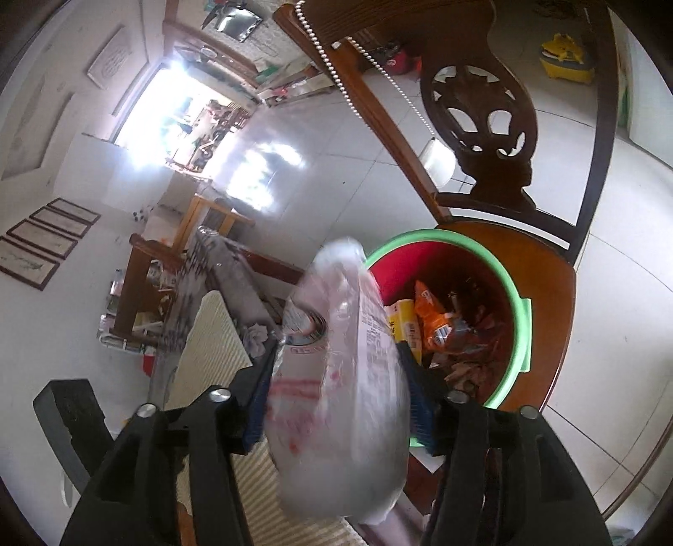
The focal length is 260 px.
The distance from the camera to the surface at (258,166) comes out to 257.9 cm.
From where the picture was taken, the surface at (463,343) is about 28.5 cm away.
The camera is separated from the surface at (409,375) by 9.2 cm.
